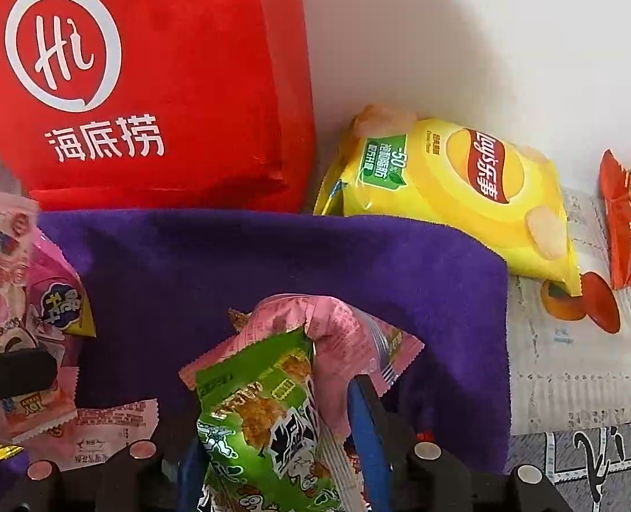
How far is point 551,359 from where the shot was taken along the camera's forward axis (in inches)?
6.92

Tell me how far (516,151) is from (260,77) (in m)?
0.194

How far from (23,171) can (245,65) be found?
203mm

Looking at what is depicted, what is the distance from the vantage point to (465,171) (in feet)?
0.699

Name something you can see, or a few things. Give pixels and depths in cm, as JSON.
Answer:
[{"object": "purple cloth", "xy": [278, 259], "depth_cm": 20.5}]

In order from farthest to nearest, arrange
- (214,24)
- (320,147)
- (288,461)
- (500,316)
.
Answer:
(320,147) → (500,316) → (214,24) → (288,461)

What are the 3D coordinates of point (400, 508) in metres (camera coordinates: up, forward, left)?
(-0.053, 0.060, -0.019)

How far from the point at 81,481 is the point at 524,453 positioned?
0.190 metres

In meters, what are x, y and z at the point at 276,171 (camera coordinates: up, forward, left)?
(0.045, 0.184, 0.020)

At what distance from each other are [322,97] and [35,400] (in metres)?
0.271

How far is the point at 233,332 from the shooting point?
18.5 centimetres

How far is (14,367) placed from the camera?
0.315ft

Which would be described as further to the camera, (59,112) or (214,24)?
(59,112)

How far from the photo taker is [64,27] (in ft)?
0.369

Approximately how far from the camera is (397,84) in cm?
24.2

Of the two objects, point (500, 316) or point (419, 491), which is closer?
point (419, 491)

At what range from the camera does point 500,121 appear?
24.9 cm

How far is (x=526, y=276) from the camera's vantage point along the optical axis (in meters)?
0.205
